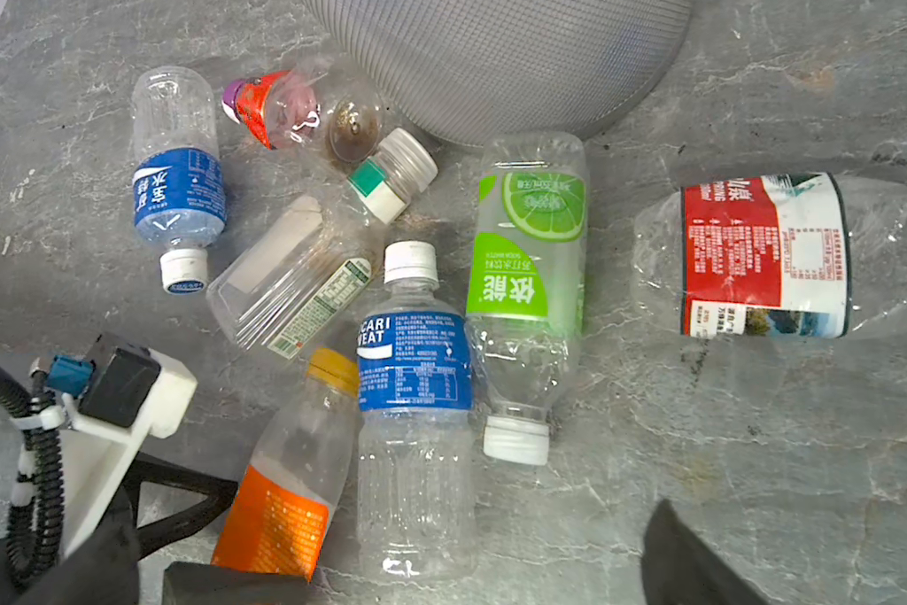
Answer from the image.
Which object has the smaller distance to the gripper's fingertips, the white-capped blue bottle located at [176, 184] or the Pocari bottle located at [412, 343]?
Pocari bottle
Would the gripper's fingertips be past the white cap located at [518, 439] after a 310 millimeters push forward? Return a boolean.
True
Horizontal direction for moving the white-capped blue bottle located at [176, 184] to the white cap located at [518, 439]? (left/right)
right
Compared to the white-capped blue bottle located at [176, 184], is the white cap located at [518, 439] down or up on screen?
down
